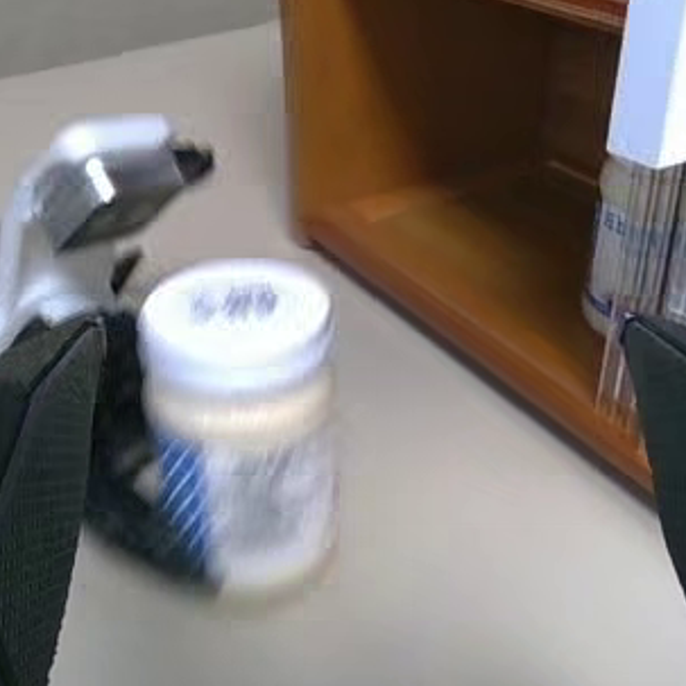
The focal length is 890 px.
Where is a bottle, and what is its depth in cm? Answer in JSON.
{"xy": [236, 333], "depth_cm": 24.0}
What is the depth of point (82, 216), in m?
0.276
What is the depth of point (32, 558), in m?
0.080
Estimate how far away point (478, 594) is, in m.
0.287
